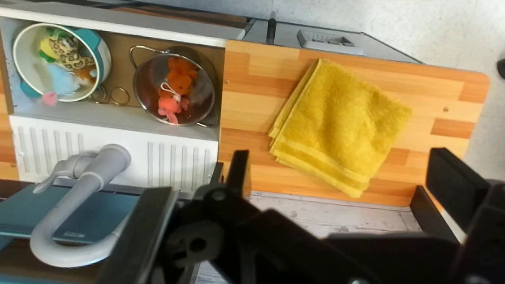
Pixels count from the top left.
Suppose two copies of the metal pot seen at (152, 71) slid sideways at the same speed in opposite directions. Which way, right or left, is the one that exits the photo first going? Left.
If a printed copy of the photo were rotated by 180 degrees twice, where would the pink plushie seen at (50, 96) be, right or left? Left.
